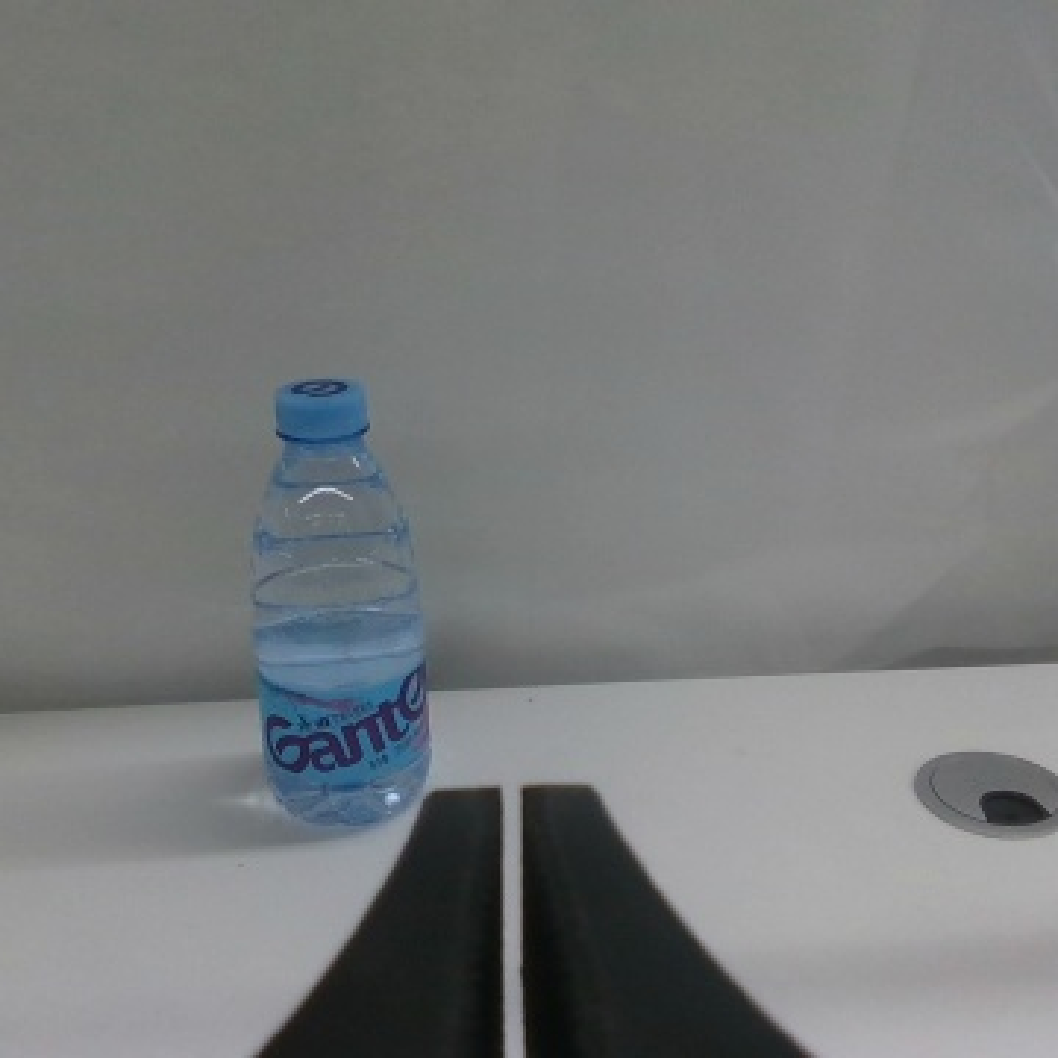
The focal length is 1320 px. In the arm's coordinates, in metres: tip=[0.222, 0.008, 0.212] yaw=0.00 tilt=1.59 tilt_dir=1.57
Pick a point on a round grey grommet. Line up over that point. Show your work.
Round grey grommet: at (991, 792)
Spot straight below the gripper: below the picture
Error right in the picture ≈ 0.189 m
Error up in the picture ≈ 0.350 m
Picture right, in the arm's axes = (cos(yaw), sin(yaw)) = (cos(0.00), sin(0.00)) = (1.000, 0.000)
Picture up, in the arm's axes = (-sin(yaw), cos(yaw)) = (0.000, 1.000)
Move = error right · picture right + error up · picture up = 0.189 · (1.000, 0.000) + 0.350 · (0.000, 1.000) = (0.189, 0.350) m
Goal = tip + move = (0.222, 0.008) + (0.189, 0.350) = (0.411, 0.358) m
Distance to move = √(0.189² + 0.350²) = 0.398 m
Lined up before the move (within 0.02 m)? 0.398 ≥ 0.02, so no
